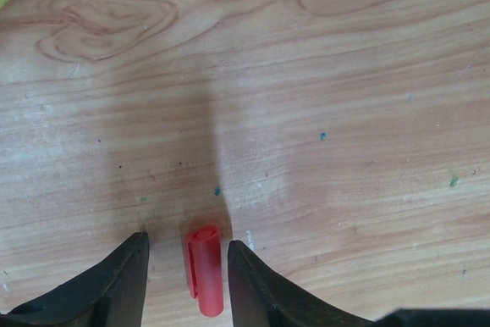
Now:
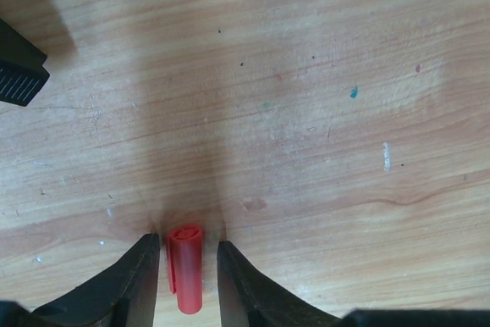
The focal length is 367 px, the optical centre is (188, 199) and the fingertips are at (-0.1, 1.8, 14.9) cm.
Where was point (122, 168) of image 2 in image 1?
[16, 248]
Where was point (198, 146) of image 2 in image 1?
[86, 231]
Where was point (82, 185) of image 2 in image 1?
out of view
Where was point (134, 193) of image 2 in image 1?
[28, 270]
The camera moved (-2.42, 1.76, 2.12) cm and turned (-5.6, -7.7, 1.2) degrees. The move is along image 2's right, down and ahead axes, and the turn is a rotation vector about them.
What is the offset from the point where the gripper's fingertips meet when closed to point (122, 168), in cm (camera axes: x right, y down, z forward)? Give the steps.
In image 1: (16, 248)
Lens distortion: small
Corrected for the turn = (16, 248) rotated by (5.6, 7.7, -1.2) degrees = (75, 213)
Parallax in x = 75 - 122 = -47 px
Pixels from centre = 75 - 188 = -113 px
Depth = (focal length · move right - pixels from centre · move ahead) / parallax = (367 · (-2.42) - (-113) · 2.12) / (-47) = (-888.14 - (-239.56)) / (-47) = -648.58 / (-47) = 13.8 cm
Right of the camera = (x - centre x) · depth / focal length = (122 - 188) · 13.8 / 367 = -2.5 cm
Down from the camera = (y - centre y) · depth / focal length = (168 - 199) · 13.8 / 367 = -1.2 cm
Offset = (right, down, depth) - fingertips = (-2.5, -1.2, 13.8) - (-0.1, 1.8, 14.9) = (-2.4, -3.0, -1.1) cm
Would closing now pinch that exact spot? no
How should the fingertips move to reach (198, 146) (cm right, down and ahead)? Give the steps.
In image 1: (86, 231)
Lens distortion: small
Corrected for the turn = (86, 231) rotated by (5.6, 7.7, -1.2) degrees = (138, 196)
Parallax in x = 138 - 198 = -60 px
Pixels from centre = 138 - 188 = -50 px
Depth = (focal length · move right - pixels from centre · move ahead) / parallax = (367 · (-2.42) - (-50) · 2.12) / (-60) = (-888.14 - (-106)) / (-60) = -782.14 / (-60) = 13.0 cm
Right of the camera = (x - centre x) · depth / focal length = (198 - 188) · 13.0 / 367 = 0.4 cm
Down from the camera = (y - centre y) · depth / focal length = (146 - 199) · 13.0 / 367 = -1.9 cm
Offset = (right, down, depth) - fingertips = (0.4, -1.9, 13.0) - (-0.1, 1.8, 14.9) = (0.5, -3.7, -1.9) cm
Would closing now pinch that exact spot? no
